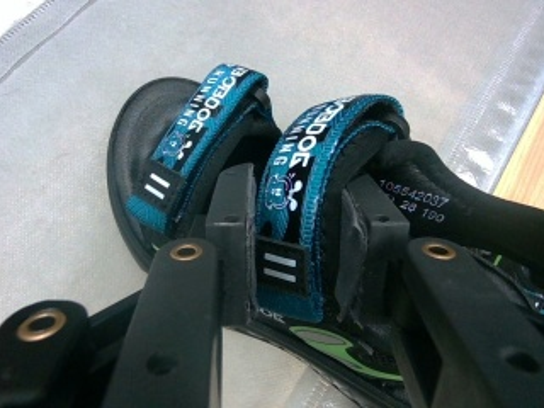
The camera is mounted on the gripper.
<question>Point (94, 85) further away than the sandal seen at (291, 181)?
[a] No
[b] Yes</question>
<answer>[b]</answer>
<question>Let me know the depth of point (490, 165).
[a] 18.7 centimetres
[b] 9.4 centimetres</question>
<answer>[a]</answer>
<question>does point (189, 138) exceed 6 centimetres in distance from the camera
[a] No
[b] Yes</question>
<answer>[b]</answer>
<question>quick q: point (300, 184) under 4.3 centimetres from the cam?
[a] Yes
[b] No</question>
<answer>[b]</answer>
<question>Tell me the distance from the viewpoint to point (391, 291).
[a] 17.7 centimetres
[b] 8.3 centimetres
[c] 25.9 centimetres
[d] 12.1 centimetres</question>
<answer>[b]</answer>
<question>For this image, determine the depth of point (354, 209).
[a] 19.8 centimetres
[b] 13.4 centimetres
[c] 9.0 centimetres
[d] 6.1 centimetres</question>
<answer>[c]</answer>
